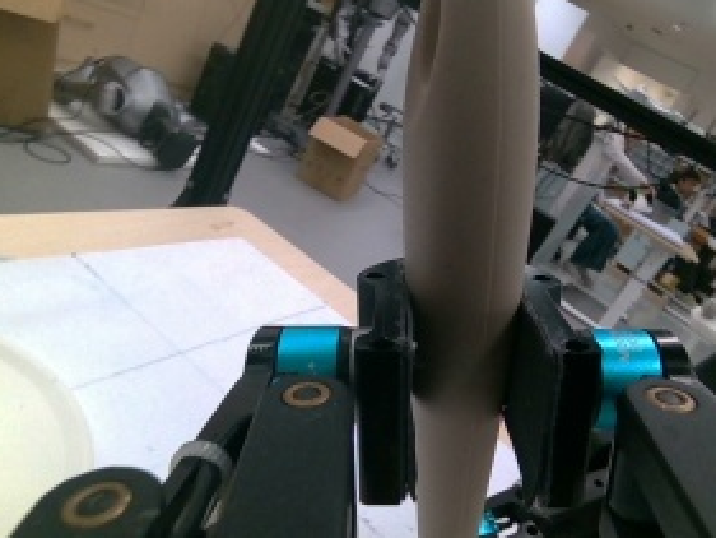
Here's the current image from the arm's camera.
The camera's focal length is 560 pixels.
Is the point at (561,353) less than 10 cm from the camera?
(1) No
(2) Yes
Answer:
2
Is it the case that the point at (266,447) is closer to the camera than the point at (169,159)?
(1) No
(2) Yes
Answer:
2
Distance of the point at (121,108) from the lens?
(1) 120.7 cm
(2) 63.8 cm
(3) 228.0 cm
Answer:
3
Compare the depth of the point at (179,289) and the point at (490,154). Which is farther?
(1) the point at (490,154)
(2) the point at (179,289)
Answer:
2
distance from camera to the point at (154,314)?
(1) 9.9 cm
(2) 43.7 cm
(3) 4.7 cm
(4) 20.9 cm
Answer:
2
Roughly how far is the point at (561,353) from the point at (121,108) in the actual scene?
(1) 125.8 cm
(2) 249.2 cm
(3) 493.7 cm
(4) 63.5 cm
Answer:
2
